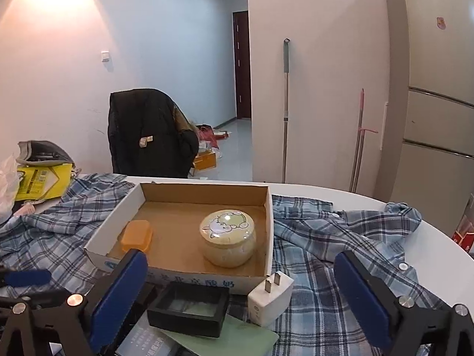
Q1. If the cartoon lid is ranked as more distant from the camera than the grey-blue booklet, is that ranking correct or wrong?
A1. Correct

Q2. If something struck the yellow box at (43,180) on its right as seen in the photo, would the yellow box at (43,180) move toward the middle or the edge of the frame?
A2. The edge

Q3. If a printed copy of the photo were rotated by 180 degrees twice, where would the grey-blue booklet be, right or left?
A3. Left

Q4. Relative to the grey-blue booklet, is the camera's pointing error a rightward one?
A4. Yes

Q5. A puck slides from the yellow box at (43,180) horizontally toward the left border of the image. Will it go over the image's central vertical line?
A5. No

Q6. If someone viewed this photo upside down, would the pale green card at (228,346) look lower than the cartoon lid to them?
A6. No

